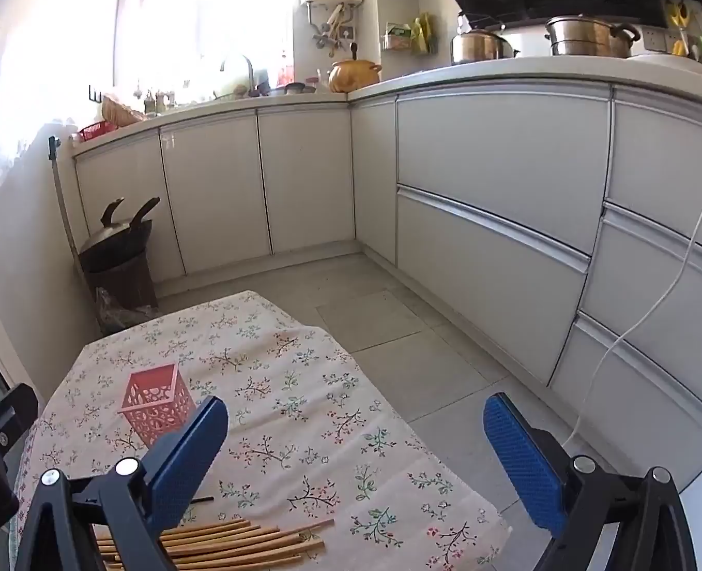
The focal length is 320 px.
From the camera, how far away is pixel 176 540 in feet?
0.714

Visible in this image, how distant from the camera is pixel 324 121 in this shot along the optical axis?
126.1cm

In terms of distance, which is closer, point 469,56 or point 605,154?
point 605,154

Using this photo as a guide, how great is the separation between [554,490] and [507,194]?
68.6 centimetres

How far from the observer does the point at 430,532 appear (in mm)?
254

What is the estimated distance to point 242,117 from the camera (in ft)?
3.673

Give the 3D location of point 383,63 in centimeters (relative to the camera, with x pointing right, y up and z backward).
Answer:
(16.6, 118.0, -138.8)

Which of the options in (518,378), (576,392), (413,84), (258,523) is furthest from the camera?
(413,84)

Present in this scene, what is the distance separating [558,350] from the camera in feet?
1.784

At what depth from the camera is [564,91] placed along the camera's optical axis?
1.402ft

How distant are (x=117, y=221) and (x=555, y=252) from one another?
1.470 metres

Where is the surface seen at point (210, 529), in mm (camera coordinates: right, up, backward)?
(-153, -255, -240)

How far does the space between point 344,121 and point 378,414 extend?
4.146ft

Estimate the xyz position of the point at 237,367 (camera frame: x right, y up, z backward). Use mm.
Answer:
(-194, -138, -507)

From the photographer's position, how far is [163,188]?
1.091m

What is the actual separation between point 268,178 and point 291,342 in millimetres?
917

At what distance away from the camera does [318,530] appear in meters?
0.259

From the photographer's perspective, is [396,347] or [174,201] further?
[174,201]

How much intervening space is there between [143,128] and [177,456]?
53.37 inches

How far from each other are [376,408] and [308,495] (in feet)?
0.555

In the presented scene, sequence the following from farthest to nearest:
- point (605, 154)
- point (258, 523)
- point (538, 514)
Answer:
point (605, 154)
point (258, 523)
point (538, 514)

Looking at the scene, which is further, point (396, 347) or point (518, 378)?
point (396, 347)

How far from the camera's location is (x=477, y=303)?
76.5 cm
